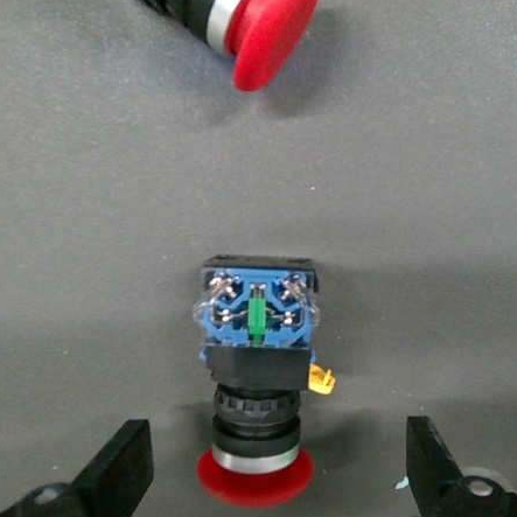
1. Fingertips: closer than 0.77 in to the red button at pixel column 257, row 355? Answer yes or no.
no
